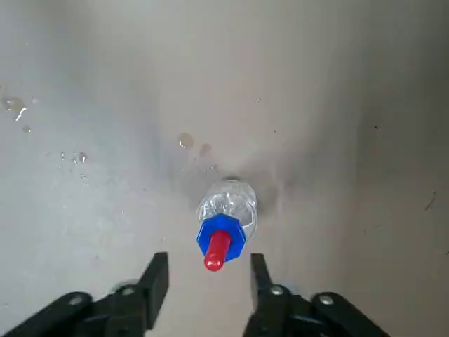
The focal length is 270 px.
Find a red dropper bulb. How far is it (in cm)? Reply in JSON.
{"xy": [220, 239], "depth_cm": 19.4}
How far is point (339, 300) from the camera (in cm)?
9.7
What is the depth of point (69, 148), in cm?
31.4
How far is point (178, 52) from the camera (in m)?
0.287
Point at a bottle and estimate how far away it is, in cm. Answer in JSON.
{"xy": [228, 206], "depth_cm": 23.6}
